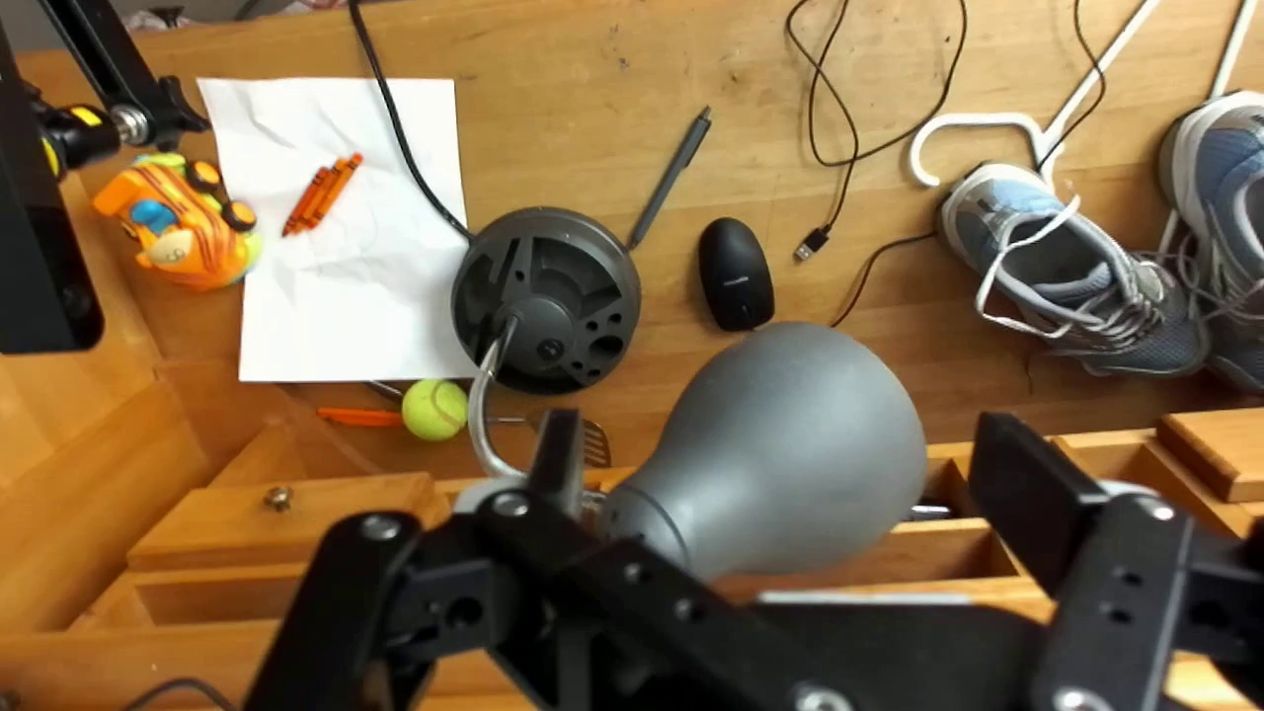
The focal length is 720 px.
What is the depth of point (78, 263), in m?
0.32
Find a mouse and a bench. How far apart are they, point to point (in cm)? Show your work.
Mouse: at (737, 275), depth ≈ 63.9 cm
Bench: at (583, 69), depth ≈ 59.1 cm
Offset in the image plane ≈ 20.9 cm
Depth offset = 63.9 − 59.1 = 4.8 cm
Total distance = √(offset in the image plane² + depth offset²) = √(20.9² + 4.8²) = 21.4 cm
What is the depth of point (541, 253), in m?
0.61
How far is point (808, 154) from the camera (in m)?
0.62
